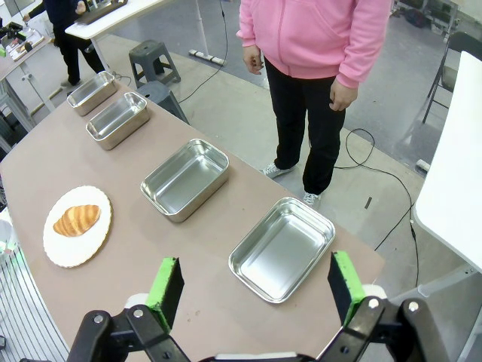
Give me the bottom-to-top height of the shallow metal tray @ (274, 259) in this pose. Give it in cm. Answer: around 4.8 centimeters
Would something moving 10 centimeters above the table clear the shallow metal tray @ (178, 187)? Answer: yep
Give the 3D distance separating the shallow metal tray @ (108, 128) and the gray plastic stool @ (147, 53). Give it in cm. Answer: around 156.0 centimeters
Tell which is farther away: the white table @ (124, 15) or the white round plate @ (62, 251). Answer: the white table
